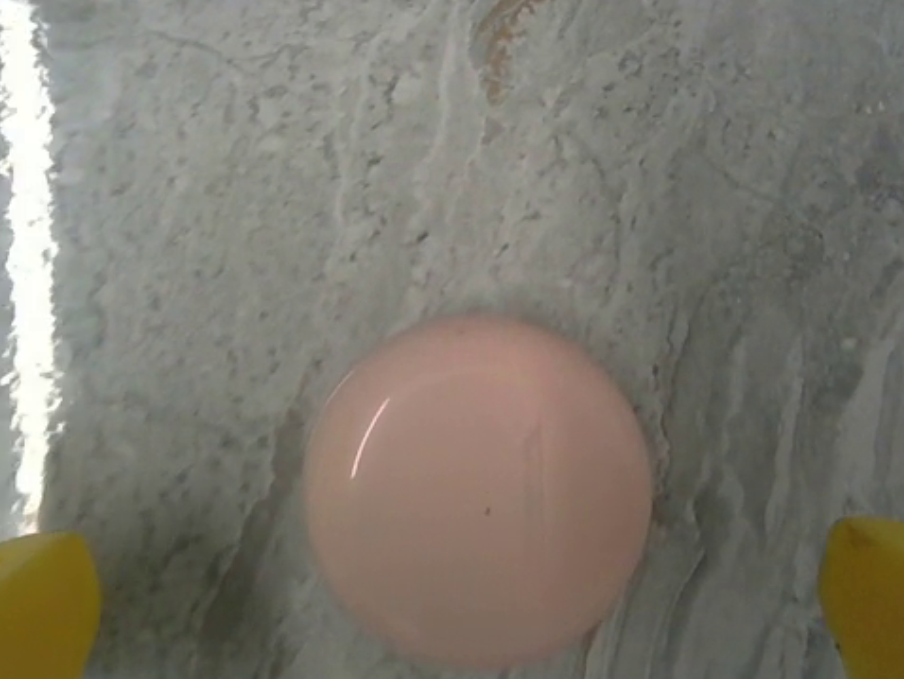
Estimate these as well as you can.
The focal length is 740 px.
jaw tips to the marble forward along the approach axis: 0.04 metres
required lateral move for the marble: Left
